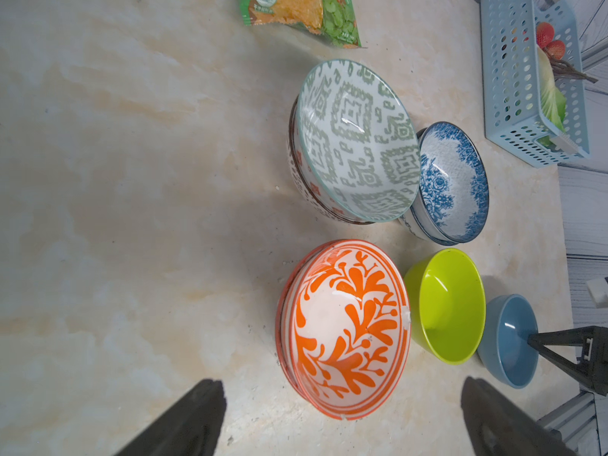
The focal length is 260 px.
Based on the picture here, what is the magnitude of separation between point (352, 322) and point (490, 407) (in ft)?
0.526

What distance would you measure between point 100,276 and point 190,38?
0.594ft

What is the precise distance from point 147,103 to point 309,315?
193 millimetres

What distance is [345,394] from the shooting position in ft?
0.592

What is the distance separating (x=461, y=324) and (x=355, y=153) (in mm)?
219

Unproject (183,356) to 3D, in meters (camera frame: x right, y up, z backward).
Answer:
(-0.084, -0.086, -0.189)

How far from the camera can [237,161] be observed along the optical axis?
224 millimetres

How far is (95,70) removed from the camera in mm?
192

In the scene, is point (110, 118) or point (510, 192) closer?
point (110, 118)

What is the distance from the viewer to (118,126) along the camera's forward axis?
0.192 metres

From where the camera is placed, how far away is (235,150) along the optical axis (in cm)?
22.5

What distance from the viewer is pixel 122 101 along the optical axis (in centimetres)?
19.6

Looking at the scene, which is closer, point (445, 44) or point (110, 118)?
point (110, 118)

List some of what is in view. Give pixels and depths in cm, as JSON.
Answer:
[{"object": "white latticed bowl", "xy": [300, 174], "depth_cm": 18.7}]

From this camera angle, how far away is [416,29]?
0.359 m

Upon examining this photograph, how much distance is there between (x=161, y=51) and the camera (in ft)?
0.691

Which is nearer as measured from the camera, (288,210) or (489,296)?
(288,210)

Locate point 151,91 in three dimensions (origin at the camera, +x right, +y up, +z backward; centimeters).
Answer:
(-11.0, 9.4, -20.4)
